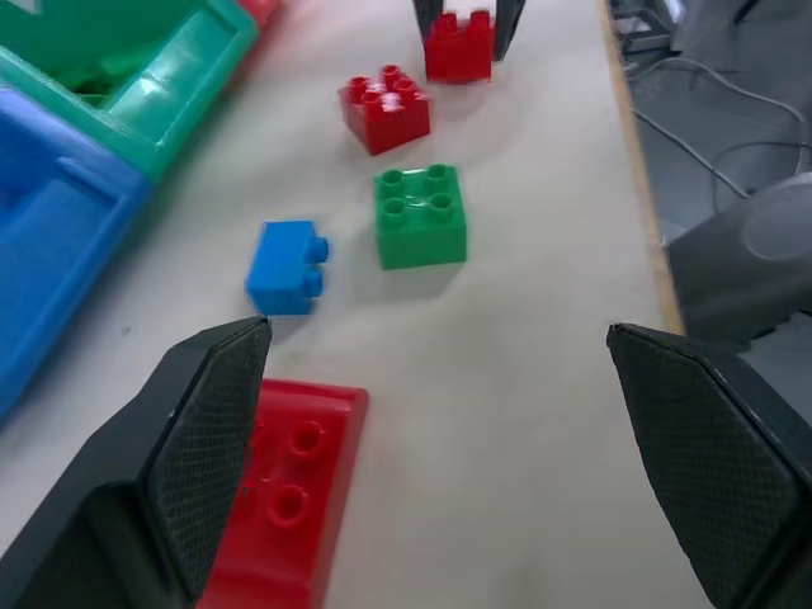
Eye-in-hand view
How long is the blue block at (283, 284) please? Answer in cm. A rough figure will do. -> 4 cm
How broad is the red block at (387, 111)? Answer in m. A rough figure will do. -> 0.04 m
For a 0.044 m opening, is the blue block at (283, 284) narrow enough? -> yes
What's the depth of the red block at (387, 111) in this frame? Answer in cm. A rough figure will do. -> 22 cm
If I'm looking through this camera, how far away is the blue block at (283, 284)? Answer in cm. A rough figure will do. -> 17 cm
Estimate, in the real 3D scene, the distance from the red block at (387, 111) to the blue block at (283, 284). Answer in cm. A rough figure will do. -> 10 cm
